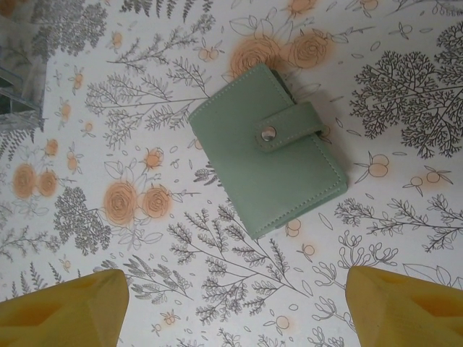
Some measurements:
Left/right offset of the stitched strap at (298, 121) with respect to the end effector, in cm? right: 4.1 cm
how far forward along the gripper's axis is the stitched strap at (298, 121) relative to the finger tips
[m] approx. 0.109 m
